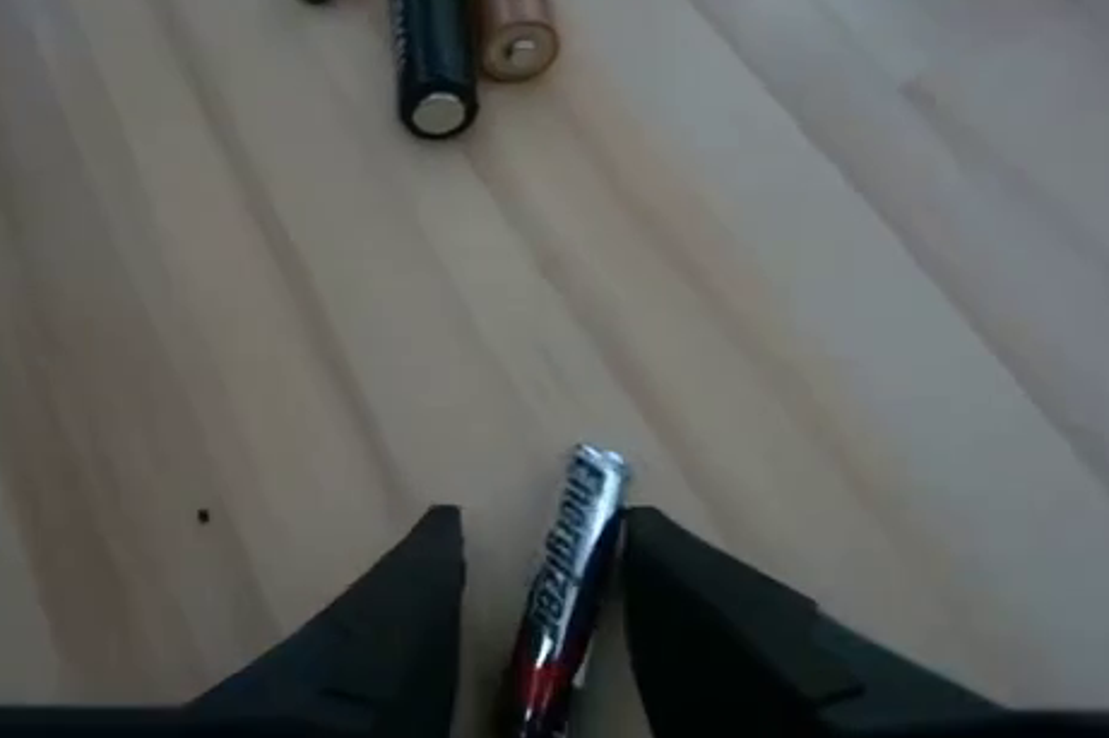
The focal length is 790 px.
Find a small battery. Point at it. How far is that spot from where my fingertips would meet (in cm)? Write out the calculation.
Where the fingertips would meet: at (532, 542), depth ≈ 10.9 cm
Small battery: at (414, 32), depth ≈ 11.7 cm
Ahead = object depth − fingertip depth = 11.7 − 10.9 = 0.8 cm
Right of the fingertips ≈ -1.7 cm
Down from the fingertips ≈ -7.5 cm
Distance = √(ahead² + right² + down²) = √(0.8² + (-1.7)² + (-7.5)²) = 7.7 cm
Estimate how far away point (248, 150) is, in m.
0.12
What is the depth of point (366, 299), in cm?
11.2
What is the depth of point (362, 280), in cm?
11.3
